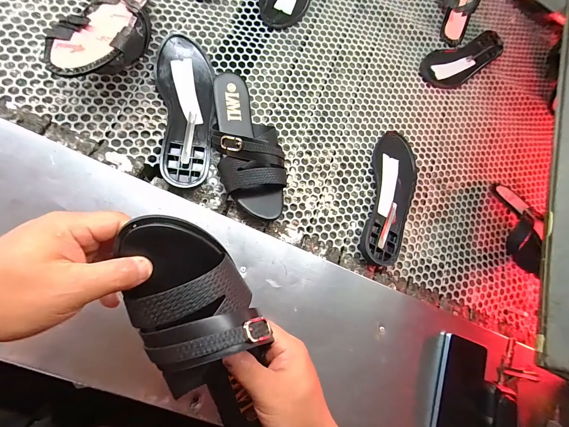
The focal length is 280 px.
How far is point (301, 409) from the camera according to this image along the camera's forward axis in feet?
0.82

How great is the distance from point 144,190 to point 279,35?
364 mm

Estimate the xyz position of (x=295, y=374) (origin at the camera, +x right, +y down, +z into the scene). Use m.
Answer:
(0.010, 0.151, 0.262)

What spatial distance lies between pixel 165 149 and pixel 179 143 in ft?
0.07

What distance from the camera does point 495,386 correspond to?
16.57 inches

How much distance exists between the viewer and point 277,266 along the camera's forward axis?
39.4 cm

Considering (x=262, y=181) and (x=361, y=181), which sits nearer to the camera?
(x=262, y=181)

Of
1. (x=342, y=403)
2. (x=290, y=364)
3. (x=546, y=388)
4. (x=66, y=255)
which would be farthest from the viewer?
(x=546, y=388)

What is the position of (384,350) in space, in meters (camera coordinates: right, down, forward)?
(0.148, 0.204, 0.413)

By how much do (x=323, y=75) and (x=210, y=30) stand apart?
20.8cm

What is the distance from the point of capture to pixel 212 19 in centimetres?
47.9

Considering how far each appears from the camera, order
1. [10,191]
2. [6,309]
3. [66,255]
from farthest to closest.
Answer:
[10,191] > [66,255] > [6,309]

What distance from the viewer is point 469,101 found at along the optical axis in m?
0.60

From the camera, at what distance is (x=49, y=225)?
19.1 cm

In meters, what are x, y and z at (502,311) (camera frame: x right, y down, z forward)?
(0.394, 0.178, 0.505)

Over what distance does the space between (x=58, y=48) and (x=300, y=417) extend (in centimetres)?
47.6

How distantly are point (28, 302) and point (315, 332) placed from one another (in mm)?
319

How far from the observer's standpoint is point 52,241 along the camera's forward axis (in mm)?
188

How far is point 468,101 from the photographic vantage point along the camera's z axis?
0.59 m

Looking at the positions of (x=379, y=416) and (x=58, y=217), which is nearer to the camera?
(x=58, y=217)

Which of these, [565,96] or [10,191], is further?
[565,96]

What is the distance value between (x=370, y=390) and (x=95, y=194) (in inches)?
17.90

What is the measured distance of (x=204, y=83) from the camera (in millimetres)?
444
